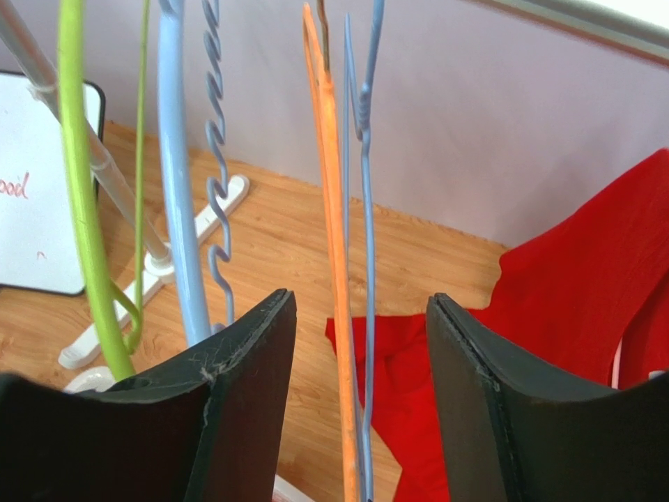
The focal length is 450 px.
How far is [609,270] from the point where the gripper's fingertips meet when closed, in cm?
28.2

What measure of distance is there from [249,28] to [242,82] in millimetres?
94

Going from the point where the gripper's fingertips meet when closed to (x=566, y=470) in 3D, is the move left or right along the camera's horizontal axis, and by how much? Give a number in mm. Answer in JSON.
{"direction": "right", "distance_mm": 18}

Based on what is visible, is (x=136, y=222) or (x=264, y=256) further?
(x=264, y=256)

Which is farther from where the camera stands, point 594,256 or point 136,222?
point 136,222

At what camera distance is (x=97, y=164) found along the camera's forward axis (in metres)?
0.476

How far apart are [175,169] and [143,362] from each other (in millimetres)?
501

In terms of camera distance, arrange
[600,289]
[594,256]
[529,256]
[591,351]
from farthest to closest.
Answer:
[529,256], [594,256], [600,289], [591,351]

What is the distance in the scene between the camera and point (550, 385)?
71 mm

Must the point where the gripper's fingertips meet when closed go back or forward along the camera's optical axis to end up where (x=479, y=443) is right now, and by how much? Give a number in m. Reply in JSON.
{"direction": "back", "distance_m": 0.070}

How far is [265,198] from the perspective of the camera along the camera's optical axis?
77.1 cm

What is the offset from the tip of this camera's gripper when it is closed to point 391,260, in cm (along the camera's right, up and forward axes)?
(8.2, 0.2, 55.6)

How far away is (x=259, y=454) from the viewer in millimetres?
102

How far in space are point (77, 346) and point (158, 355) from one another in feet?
0.341

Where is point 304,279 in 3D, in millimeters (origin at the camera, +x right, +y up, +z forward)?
(-45, -44, 692)

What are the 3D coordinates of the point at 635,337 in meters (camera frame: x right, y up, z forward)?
(0.192, -0.055, 0.272)

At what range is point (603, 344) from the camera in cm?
30.3

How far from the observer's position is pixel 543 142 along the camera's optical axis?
1.742ft

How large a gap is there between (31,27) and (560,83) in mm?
759

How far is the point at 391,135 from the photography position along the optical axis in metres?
0.622

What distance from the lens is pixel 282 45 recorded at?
0.571 meters

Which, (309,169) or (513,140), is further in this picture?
(309,169)

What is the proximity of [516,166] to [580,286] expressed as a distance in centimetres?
23.1

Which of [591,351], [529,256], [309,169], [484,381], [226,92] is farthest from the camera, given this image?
[309,169]

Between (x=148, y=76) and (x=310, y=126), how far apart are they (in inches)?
10.83

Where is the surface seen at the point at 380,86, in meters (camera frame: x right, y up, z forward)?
(0.058, 0.207, 0.561)

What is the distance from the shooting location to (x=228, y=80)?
659 millimetres
